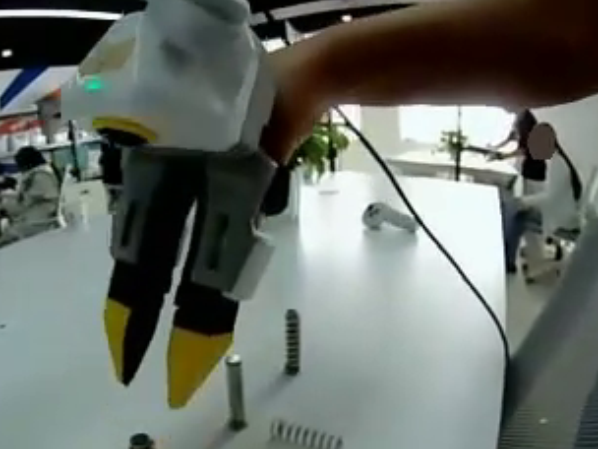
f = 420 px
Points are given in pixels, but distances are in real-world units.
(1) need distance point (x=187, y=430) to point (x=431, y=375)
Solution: 8.8 in.
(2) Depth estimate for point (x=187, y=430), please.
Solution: 10.9 in.
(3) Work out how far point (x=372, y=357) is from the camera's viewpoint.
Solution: 15.3 in.
